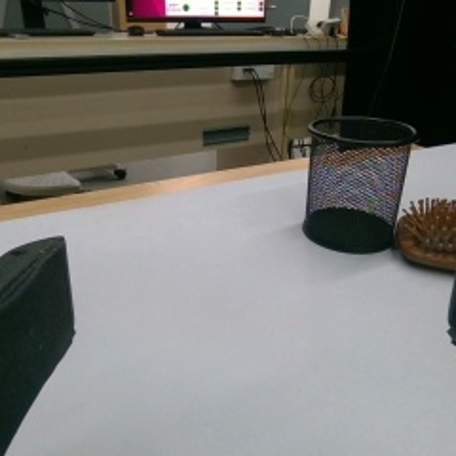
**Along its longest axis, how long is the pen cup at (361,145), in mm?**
126

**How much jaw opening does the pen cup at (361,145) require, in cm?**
7.4

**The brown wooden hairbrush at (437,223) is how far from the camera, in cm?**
35.0

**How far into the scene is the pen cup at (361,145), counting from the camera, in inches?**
12.1

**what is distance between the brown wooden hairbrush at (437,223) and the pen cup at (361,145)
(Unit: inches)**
4.2

